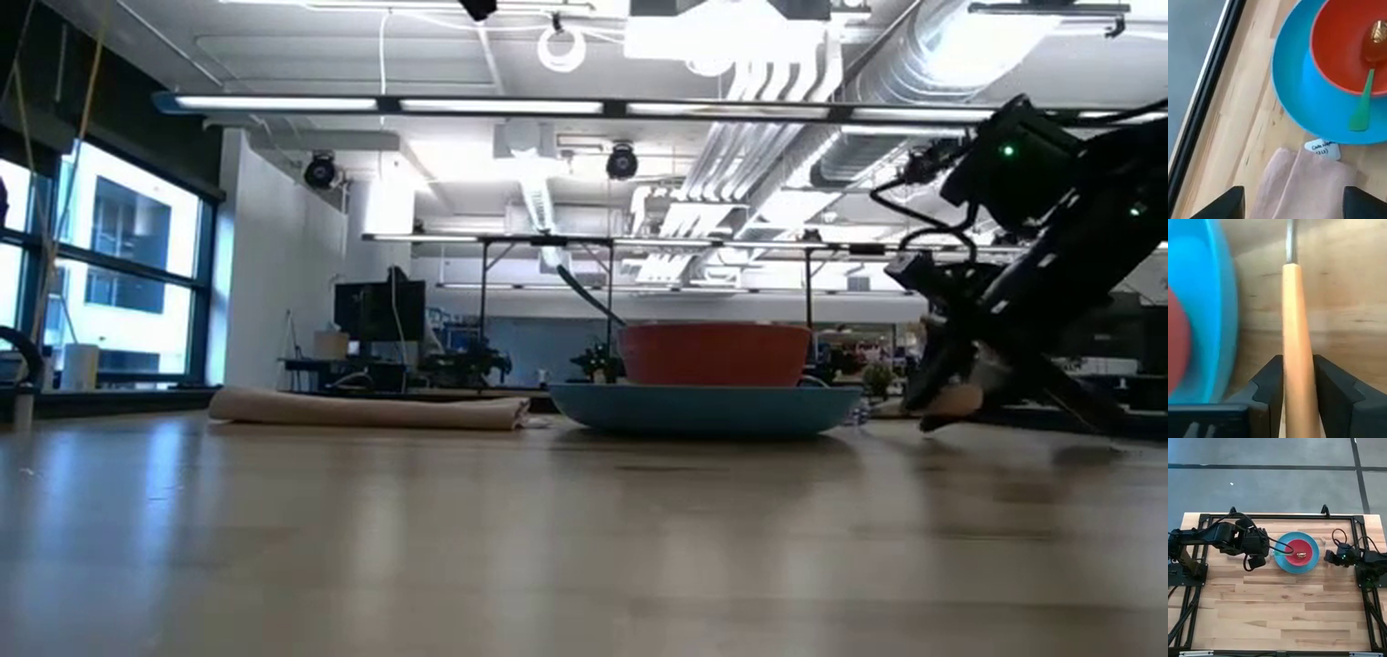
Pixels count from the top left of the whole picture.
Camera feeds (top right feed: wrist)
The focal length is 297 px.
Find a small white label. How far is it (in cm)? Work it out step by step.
Pixel: (1322, 148)
Edges: (1307, 142), (1339, 153)
Apparent size = √((1339 - 1307)² + (153 - 142)²) = 34 px
Physical size ≈ 4.9 cm
Distance from the camera = focal length × physical size / apparent size = 297 × 4.9 / 34 = 42.8 cm
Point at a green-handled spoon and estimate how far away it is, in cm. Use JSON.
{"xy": [1369, 88], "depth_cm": 33.4}
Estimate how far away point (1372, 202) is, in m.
0.091
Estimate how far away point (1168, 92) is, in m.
1.773
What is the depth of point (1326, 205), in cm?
39.9
